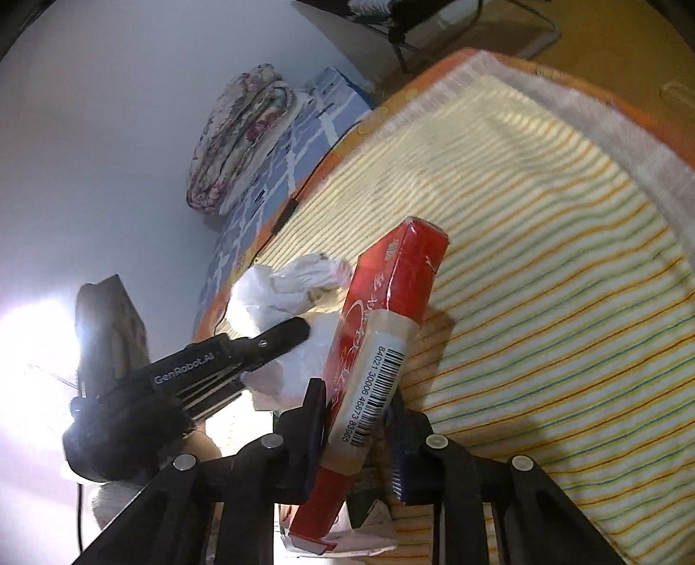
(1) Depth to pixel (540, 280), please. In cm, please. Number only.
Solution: 12.8
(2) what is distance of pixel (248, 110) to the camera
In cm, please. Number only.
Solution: 98.4
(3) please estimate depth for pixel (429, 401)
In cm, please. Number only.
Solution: 15.1
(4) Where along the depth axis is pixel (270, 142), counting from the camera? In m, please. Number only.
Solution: 1.115
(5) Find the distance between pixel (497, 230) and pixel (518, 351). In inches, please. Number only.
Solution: 3.0
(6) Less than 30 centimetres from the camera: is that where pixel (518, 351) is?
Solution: Yes
